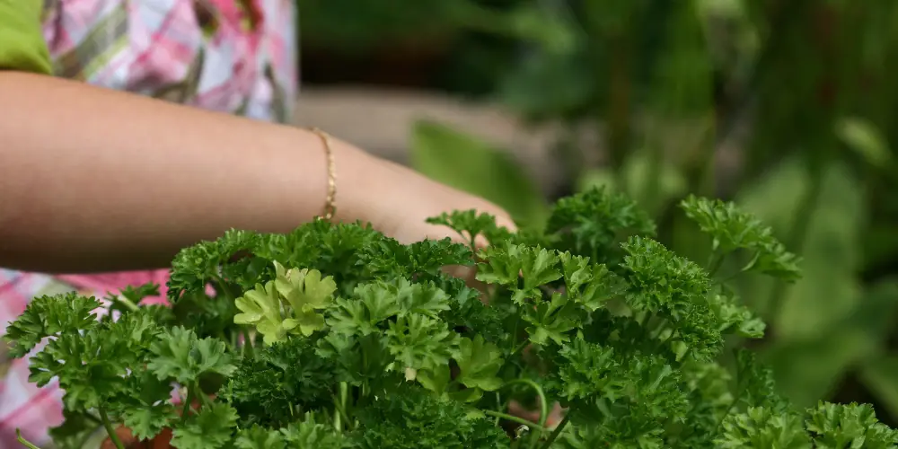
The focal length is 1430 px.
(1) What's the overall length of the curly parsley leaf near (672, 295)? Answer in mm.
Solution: 60 millimetres
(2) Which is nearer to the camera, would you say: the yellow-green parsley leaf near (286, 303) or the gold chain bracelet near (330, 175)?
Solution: the yellow-green parsley leaf
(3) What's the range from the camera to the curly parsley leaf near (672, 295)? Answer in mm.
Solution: 591 millimetres
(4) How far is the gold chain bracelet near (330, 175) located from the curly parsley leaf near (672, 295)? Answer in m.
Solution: 0.214 metres
